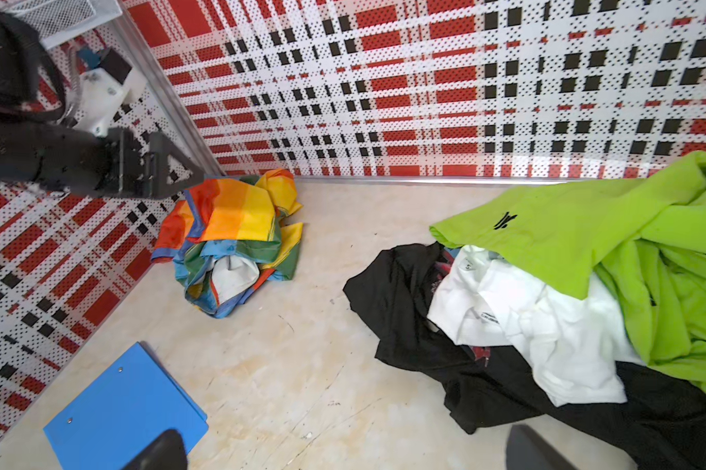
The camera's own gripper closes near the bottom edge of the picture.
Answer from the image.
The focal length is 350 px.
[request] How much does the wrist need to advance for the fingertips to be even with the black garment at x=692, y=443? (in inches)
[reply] 5.1 inches
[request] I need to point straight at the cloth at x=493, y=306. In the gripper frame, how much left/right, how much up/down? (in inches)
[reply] Right 6.4 inches, down 5.2 inches
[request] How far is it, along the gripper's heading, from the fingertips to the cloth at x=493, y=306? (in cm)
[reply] 25.3 centimetres
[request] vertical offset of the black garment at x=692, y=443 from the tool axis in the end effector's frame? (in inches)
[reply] Down 7.1 inches
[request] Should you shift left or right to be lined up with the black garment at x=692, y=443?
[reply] Right
